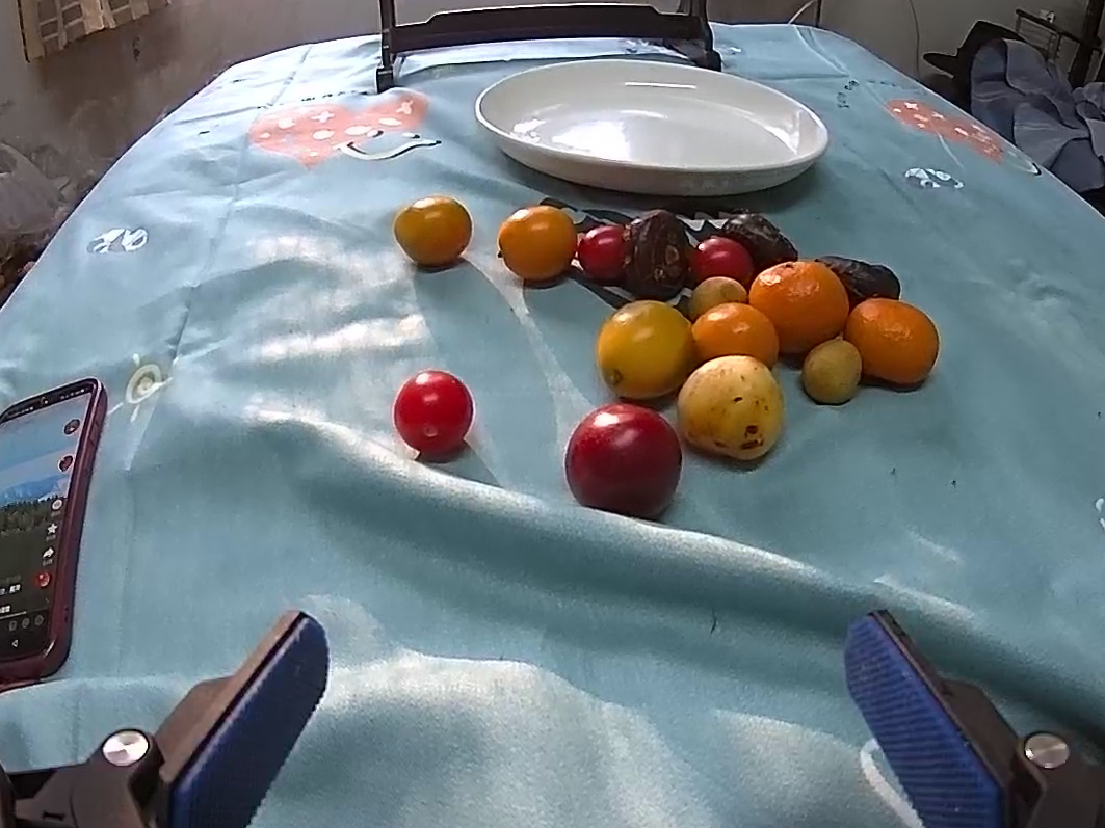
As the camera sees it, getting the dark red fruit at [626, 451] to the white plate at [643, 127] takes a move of 3.4 centimetres right, 24.4 centimetres up and 25.6 centimetres forward.
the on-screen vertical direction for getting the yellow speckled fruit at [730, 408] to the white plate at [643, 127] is up
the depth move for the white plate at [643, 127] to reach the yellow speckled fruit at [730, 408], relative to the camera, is closer
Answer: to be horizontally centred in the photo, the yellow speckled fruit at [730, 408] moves left.
